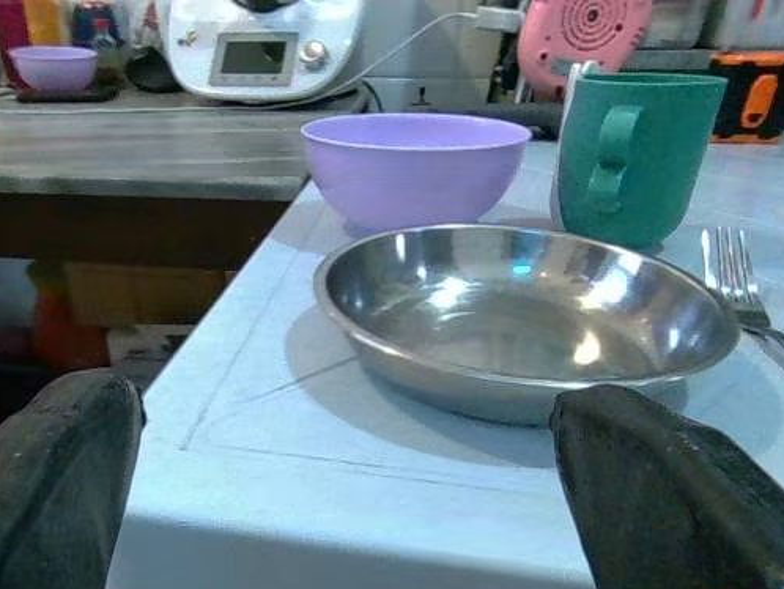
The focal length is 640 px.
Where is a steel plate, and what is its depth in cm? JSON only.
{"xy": [523, 315], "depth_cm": 29.1}
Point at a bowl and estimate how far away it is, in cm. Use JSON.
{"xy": [413, 162], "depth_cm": 34.3}
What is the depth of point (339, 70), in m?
0.855
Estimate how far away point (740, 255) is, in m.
0.327
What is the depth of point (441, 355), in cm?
26.4
